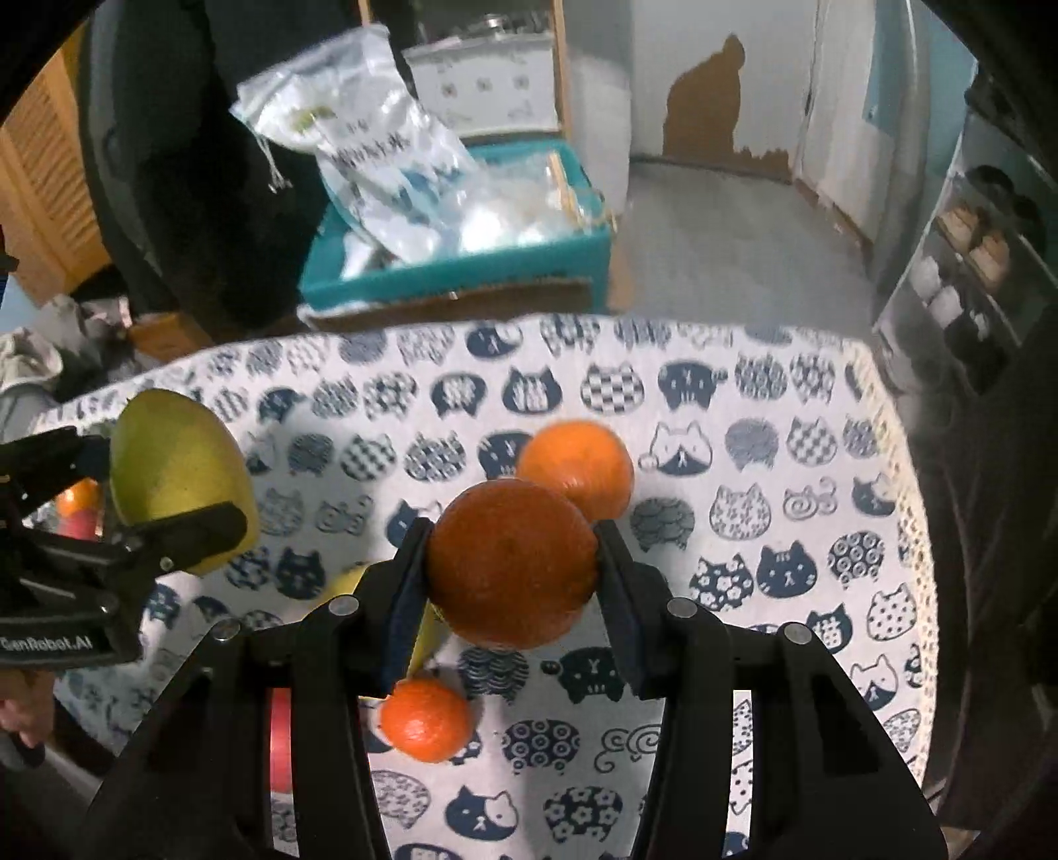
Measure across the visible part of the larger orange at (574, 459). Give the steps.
Physical size ≈ 6.0 cm
Edges: (534, 435), (631, 495)
Size in the image = √((631 - 534)² + (495 - 435)²) = 114 px
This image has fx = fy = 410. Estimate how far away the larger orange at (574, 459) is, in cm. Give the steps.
Depth = focal length × physical size / size in the image = 410 × 6.0 / 114 = 21.6 cm
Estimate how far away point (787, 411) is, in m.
0.235
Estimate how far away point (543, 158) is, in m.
0.335
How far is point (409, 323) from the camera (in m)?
0.449
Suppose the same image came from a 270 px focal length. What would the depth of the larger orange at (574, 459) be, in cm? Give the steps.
Depth = focal length × physical size / size in the image = 270 × 6.0 / 114 = 14.2 cm
